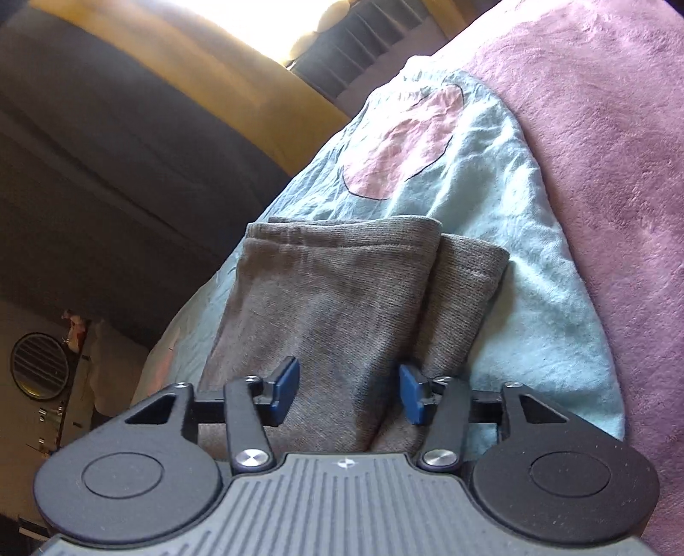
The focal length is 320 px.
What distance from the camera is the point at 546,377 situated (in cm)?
9.7

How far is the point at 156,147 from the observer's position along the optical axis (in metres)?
0.872

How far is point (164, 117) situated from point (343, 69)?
0.622m

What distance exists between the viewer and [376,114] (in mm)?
294

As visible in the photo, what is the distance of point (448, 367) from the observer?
0.127 m

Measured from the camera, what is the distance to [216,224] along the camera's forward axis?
1132 mm

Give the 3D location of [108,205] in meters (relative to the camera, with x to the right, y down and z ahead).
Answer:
(-0.940, -0.326, 0.961)

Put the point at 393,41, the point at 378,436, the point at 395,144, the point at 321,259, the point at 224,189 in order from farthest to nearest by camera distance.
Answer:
the point at 224,189, the point at 393,41, the point at 395,144, the point at 321,259, the point at 378,436

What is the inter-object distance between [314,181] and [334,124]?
80.0 centimetres

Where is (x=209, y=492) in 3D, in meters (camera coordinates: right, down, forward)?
(-0.024, 0.035, 0.043)

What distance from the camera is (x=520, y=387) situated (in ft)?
0.269

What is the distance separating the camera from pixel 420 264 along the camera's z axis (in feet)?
0.461

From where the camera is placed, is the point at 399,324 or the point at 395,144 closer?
the point at 399,324

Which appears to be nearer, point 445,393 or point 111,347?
point 445,393

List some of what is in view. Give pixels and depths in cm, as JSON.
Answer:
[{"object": "pink blanket", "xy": [607, 180], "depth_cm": 10.3}]

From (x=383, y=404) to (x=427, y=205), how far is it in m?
0.119

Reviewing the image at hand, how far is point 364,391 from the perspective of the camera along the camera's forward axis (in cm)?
12.4

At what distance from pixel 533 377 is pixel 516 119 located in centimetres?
15.5
